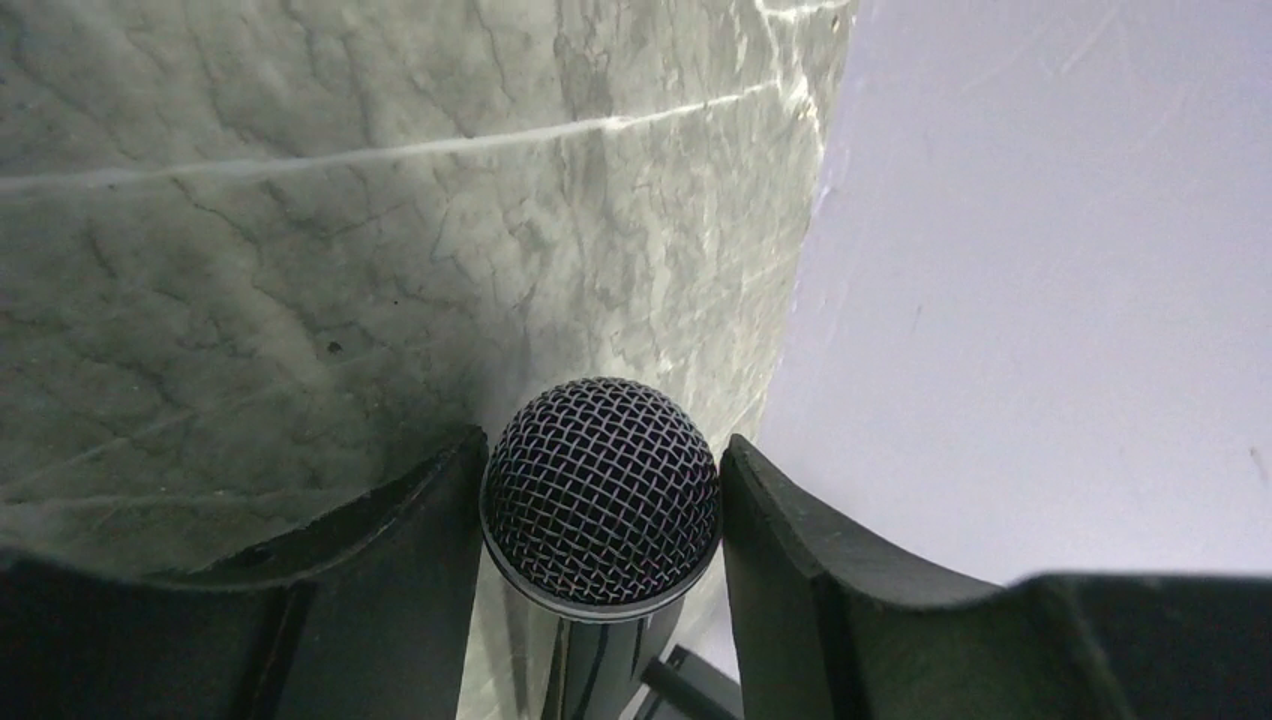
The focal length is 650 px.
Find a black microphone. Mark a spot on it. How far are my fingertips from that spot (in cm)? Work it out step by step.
Where the fingertips would meet: at (607, 440), depth ≈ 14.9 cm
Black microphone: at (602, 521), depth ≈ 11.9 cm
Forward = object depth − fingertip depth = 11.9 − 14.9 = -3.0 cm
Right of the fingertips ≈ 0.0 cm
Down from the fingertips ≈ 1.1 cm
Total distance = √(forward² + right² + down²) = √((-3.0)² + 0.0² + 1.1²) = 3.2 cm
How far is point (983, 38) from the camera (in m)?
0.220
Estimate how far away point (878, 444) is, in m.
0.395
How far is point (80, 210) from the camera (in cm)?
6.7
